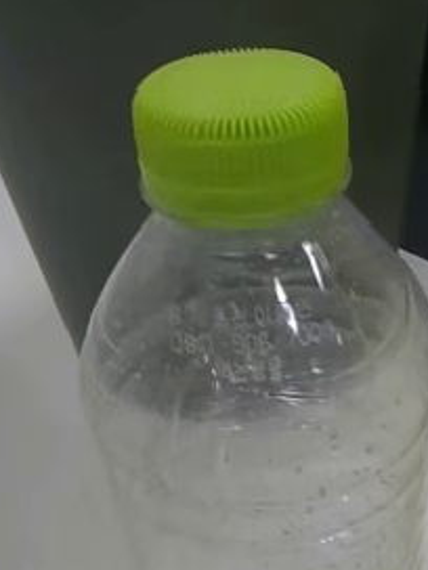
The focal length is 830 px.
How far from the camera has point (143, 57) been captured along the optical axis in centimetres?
25.0

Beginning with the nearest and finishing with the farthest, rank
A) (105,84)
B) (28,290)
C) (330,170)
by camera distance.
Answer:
(330,170)
(105,84)
(28,290)

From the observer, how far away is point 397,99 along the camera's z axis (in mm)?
303

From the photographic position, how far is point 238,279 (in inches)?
4.75

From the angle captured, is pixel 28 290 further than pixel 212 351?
Yes

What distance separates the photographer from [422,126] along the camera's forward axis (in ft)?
7.218

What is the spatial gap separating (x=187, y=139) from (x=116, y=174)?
17.0 cm

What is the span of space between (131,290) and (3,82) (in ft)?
0.553

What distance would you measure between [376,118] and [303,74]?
0.183 metres

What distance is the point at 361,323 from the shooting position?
0.125 metres

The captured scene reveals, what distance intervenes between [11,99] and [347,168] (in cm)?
18.3

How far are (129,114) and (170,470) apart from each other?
6.21 inches

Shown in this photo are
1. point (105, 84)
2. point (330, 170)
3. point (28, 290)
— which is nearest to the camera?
point (330, 170)

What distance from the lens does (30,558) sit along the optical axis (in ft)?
1.007

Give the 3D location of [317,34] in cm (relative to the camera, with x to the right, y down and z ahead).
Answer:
(3.2, -7.6, 25.6)

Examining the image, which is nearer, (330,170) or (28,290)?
(330,170)

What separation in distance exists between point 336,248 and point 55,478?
24.5cm

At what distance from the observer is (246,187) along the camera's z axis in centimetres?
11.4

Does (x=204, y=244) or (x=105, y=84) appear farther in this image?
(x=105, y=84)

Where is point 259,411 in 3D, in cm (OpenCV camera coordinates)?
(0.7, 1.9, 12.2)

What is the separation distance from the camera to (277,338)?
12.1 centimetres

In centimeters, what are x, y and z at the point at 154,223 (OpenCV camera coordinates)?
(-0.9, -0.9, 13.1)

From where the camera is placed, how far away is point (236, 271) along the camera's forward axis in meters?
0.121
